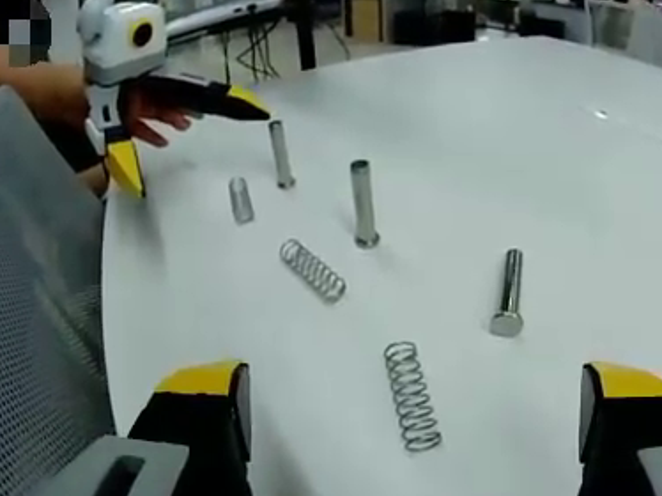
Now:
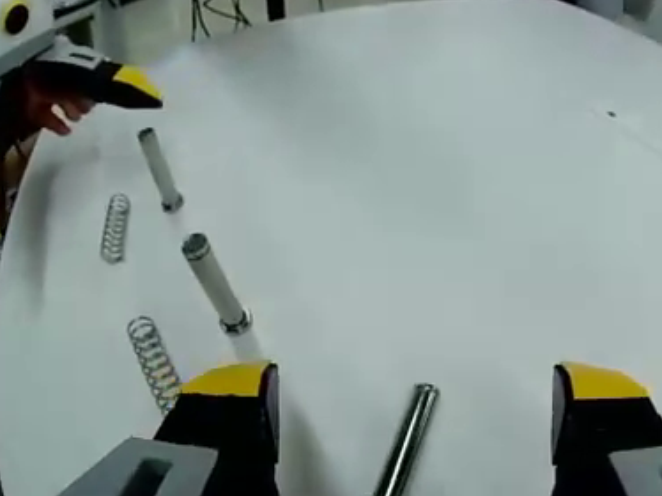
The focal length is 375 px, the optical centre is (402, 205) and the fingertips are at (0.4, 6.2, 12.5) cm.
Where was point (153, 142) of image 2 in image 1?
[279, 131]
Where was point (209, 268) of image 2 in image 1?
[365, 184]
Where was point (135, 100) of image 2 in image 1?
[245, 112]
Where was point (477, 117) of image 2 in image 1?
[500, 127]
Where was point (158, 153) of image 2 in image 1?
[282, 139]
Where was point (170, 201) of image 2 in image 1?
[285, 180]
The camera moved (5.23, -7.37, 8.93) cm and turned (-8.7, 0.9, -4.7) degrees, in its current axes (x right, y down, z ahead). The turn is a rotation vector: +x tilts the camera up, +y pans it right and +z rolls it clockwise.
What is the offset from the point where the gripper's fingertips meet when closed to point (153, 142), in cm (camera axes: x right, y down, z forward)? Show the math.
In image 1: (279, 131)
Lens distortion: too large to triangulate
Depth ≈ 18.9 cm
Right of the camera ≈ -15.1 cm
Down from the camera ≈ -3.8 cm
Offset = (right, down, depth) - fingertips = (-15.1, -3.8, 18.9) - (0.4, 6.2, 12.5) = (-15.5, -10.0, 6.4) cm
Between the fingers? no
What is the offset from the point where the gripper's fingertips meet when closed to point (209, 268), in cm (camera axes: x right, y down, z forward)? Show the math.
In image 1: (365, 184)
Lens distortion: too large to triangulate
Depth ≈ 13.2 cm
Right of the camera ≈ -7.5 cm
Down from the camera ≈ 2.5 cm
Offset = (right, down, depth) - fingertips = (-7.5, 2.5, 13.2) - (0.4, 6.2, 12.5) = (-7.9, -3.7, 0.7) cm
Between the fingers? no
